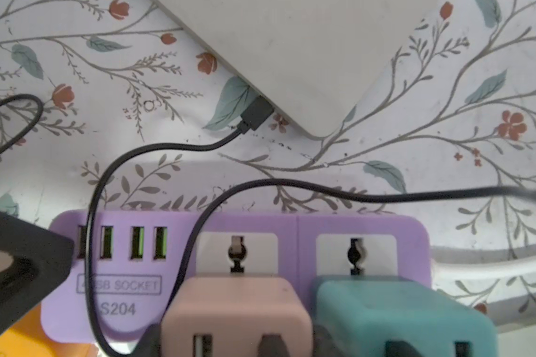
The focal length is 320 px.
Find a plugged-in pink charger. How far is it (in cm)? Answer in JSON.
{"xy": [223, 313], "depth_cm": 8.5}
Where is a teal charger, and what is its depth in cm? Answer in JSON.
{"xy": [371, 311], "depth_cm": 9.3}
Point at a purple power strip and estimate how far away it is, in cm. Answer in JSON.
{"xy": [135, 283], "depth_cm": 12.9}
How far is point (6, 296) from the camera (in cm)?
9.4
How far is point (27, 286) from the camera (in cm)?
10.1
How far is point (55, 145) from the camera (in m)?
0.17
